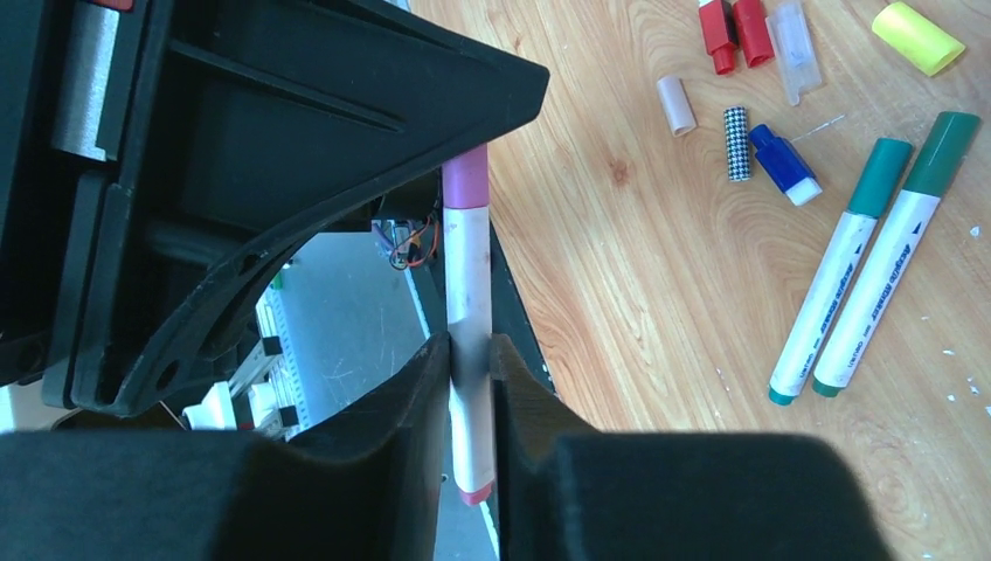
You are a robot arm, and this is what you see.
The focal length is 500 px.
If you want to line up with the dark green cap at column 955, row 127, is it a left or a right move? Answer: Right.
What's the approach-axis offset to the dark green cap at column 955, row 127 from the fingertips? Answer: Around 8.0 cm.
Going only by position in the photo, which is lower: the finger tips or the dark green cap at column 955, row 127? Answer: The finger tips.
